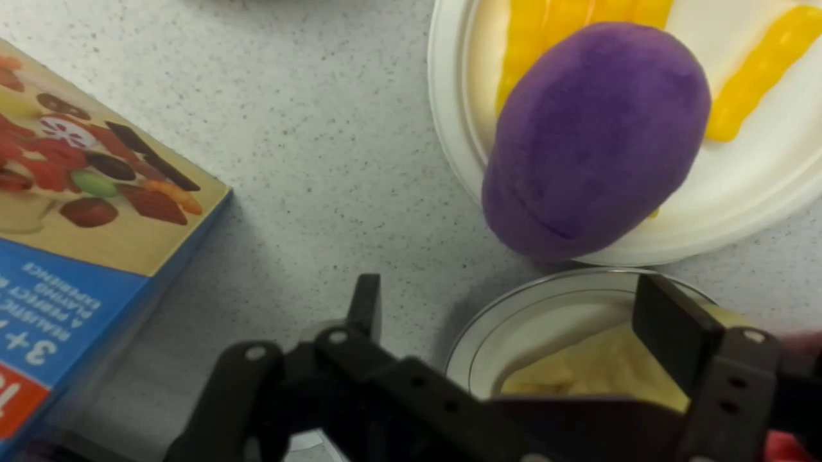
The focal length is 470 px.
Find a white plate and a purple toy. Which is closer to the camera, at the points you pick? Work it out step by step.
White plate: pixel (754, 181), depth: about 19.8 cm
Purple toy: pixel (603, 117), depth: about 12.6 cm
Compare the depths: 12.6 < 19.8
Answer: purple toy
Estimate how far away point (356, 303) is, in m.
0.134
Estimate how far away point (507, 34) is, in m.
0.177
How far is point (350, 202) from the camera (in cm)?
22.5
